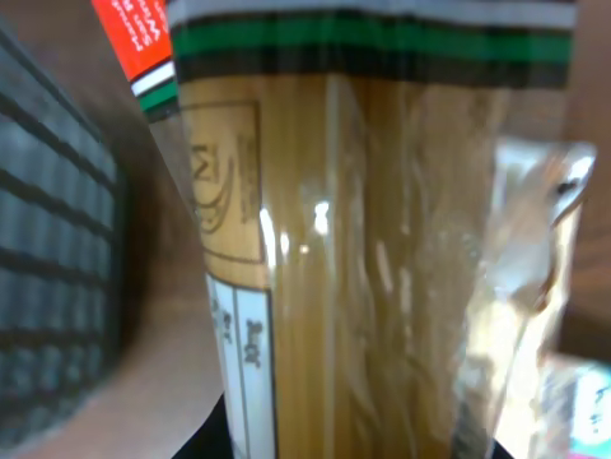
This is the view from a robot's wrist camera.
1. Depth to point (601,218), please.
about 0.306 metres
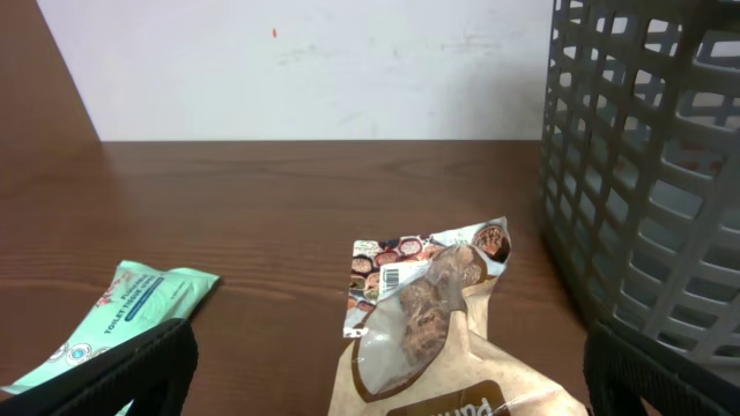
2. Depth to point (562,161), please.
about 0.310 metres
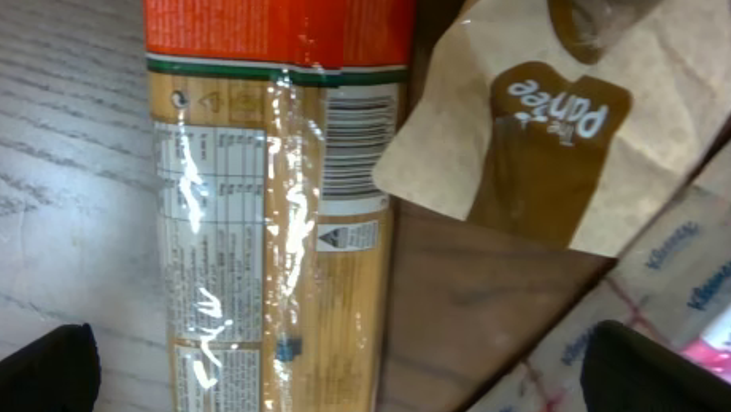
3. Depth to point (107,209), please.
about 0.196 metres
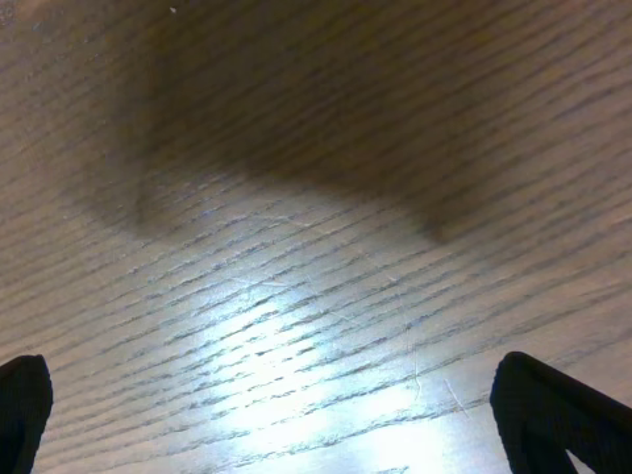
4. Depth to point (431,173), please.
about 0.125 metres
